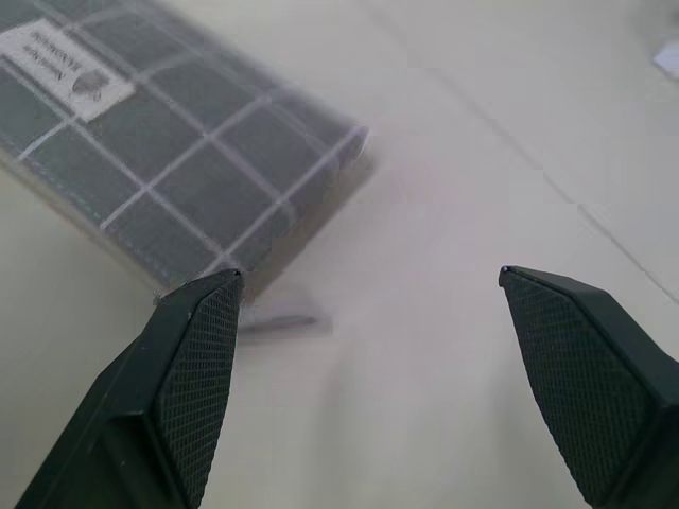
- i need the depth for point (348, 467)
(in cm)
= 14.7
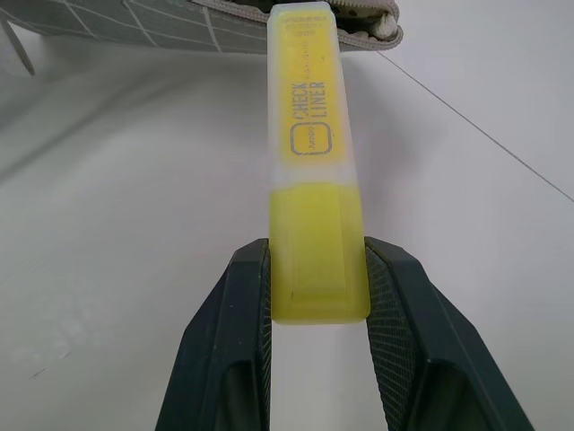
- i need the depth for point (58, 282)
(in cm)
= 15.5
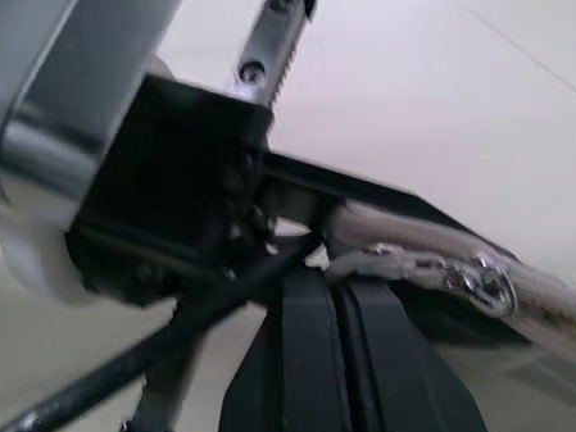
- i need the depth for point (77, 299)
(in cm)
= 12.1
